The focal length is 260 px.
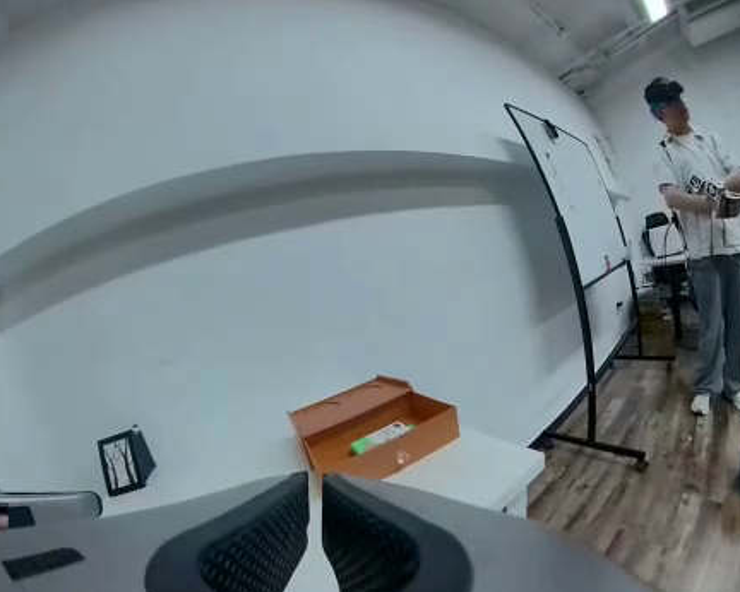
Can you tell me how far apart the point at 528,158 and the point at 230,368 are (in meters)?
1.645

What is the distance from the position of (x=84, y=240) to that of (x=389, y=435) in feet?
2.800

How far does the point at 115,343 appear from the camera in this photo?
0.444 meters

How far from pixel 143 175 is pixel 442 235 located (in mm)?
958

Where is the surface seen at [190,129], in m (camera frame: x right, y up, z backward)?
(-0.414, 0.441, -0.508)

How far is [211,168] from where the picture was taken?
51.3 centimetres

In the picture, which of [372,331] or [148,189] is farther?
[372,331]

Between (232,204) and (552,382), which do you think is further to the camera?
(552,382)

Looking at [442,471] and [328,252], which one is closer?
[442,471]

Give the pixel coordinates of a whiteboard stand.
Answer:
[590, 331]

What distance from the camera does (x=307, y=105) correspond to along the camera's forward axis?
2.241 feet

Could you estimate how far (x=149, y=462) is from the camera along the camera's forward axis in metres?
0.395

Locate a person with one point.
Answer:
(703, 266)

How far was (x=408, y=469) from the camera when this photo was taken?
0.330 m

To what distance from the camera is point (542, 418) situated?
50.94 inches

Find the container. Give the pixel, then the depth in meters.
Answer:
(372, 421), 0.450 meters

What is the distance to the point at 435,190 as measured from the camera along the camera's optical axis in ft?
3.369

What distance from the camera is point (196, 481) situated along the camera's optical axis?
1.407ft

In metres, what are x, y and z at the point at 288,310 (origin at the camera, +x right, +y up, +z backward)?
(-0.219, -0.036, -0.676)

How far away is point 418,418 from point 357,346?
33.6 cm
